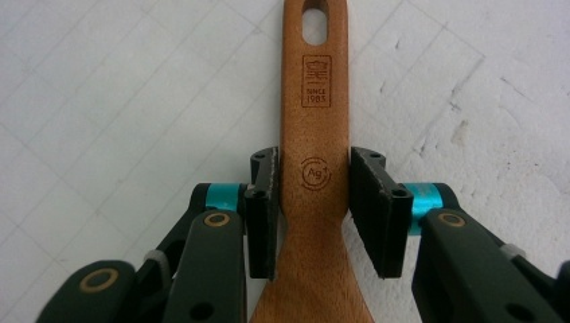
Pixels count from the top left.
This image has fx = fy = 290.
> Looking at this photo, is the spatula at column 315, row 121 farther from the camera than pixel column 374, row 198? Return a boolean.
True
> Looking at this photo, is pixel column 161, row 194 farther from the camera than pixel column 451, row 195? Return a boolean.
True
> Looking at this photo, is pixel column 18, row 86 farther from the camera than pixel column 408, row 202? Return a boolean.
True
> Can you tell how far pixel column 546, row 96 is from the camera in mm?
Maybe 114 mm.
> Distance from camera to pixel column 391, row 129: does it exceed 190 mm? Return a boolean.
False
